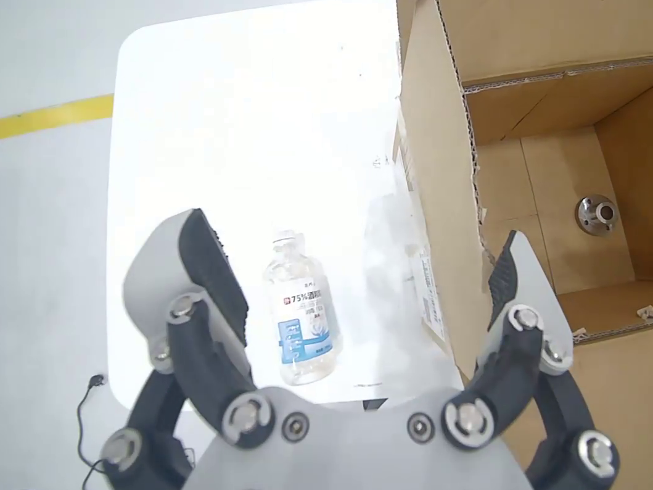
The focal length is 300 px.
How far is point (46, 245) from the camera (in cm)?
105.6
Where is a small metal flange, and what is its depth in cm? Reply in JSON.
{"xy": [597, 213], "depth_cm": 37.4}
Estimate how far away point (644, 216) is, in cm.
34.7
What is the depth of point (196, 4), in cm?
121.0
